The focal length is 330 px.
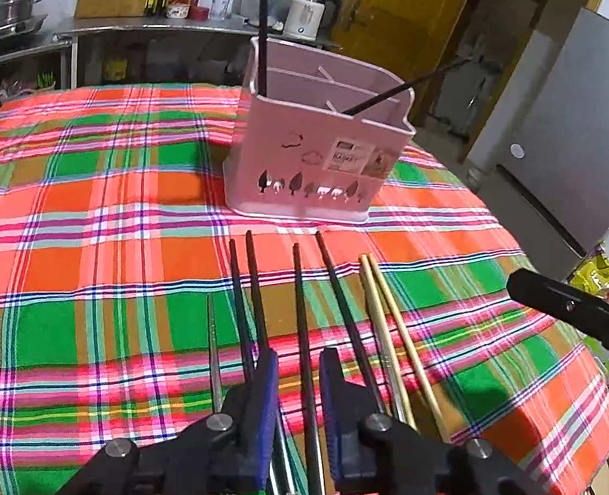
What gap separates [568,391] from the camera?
24.6 cm

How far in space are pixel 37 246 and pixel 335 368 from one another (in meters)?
0.24

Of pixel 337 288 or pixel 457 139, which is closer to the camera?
pixel 337 288

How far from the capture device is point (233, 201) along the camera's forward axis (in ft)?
0.95

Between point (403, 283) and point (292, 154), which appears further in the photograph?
point (403, 283)

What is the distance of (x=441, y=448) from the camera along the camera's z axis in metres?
0.06

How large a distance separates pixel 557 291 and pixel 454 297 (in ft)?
0.55

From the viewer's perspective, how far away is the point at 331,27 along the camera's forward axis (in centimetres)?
131.5

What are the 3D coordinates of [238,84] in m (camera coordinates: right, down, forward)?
(-0.321, -0.804, 1.471)

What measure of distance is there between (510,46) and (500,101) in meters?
1.02

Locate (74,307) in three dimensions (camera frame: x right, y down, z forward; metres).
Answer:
(-0.150, 0.036, 0.177)

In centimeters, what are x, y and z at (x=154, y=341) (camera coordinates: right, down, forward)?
(-9.2, 5.6, 18.3)

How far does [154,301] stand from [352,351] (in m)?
0.14

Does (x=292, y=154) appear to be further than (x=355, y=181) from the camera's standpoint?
No

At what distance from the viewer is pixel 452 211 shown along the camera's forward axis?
42.0 centimetres

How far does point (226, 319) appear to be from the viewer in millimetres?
211

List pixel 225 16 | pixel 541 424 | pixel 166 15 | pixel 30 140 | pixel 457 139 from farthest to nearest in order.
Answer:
pixel 457 139
pixel 225 16
pixel 166 15
pixel 30 140
pixel 541 424

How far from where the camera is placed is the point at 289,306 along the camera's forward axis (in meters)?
0.23

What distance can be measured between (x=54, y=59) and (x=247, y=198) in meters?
1.14

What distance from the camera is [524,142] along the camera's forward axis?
3.172ft

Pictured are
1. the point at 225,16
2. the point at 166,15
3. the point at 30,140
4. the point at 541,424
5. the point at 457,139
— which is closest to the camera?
the point at 541,424

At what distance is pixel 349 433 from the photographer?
0.07 meters

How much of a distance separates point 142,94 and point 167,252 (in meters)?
0.37
